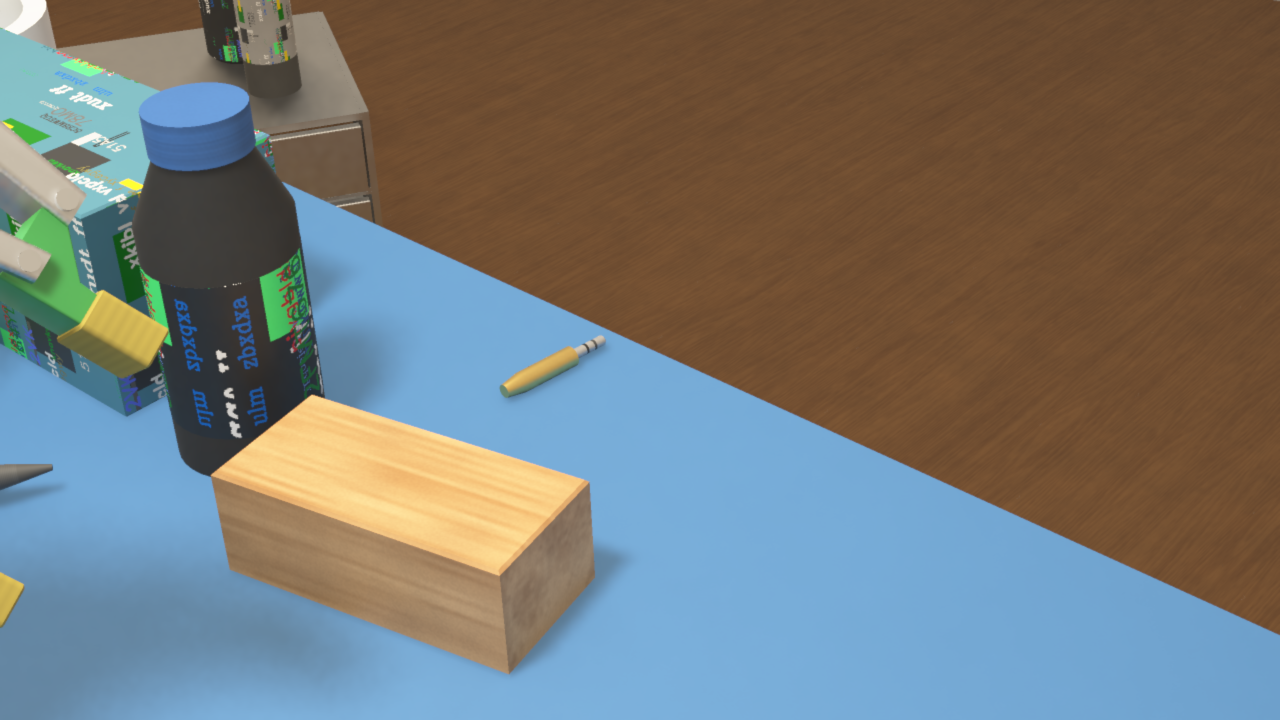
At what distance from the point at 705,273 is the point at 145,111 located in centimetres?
204.1

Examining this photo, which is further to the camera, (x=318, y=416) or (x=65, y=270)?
(x=318, y=416)

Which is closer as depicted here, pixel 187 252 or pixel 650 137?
pixel 187 252

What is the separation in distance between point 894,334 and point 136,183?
6.187 ft

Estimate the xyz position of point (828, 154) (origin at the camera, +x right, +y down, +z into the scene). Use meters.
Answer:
(0.304, -0.331, 2.821)

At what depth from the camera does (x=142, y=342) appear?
358 millimetres

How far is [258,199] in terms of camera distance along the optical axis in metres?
0.488

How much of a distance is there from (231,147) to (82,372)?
122 millimetres

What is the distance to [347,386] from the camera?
1.856 feet

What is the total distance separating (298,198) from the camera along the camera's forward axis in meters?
0.680

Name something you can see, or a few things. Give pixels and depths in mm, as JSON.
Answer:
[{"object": "plug", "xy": [548, 368], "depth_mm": 560}]

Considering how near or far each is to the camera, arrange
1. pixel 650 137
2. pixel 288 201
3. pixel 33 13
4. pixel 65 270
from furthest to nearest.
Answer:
pixel 650 137
pixel 33 13
pixel 288 201
pixel 65 270

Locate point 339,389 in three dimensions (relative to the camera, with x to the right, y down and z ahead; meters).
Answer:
(-0.097, 0.010, 0.564)

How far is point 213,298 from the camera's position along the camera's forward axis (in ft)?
1.607

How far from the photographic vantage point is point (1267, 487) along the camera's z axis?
2041mm

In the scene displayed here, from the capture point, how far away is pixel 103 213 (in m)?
0.521

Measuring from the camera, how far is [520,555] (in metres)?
0.437

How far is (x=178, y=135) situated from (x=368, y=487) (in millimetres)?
109
